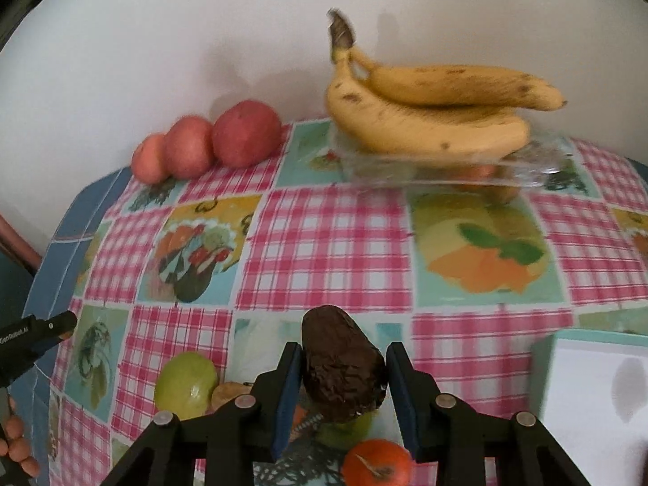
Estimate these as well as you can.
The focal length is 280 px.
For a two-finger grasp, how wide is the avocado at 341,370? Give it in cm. about 3.2 centimeters
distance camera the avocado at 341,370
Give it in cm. about 10.1 centimeters
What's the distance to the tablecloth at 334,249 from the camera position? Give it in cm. about 20.3 centimeters
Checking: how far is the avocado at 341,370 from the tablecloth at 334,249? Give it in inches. about 4.6 inches
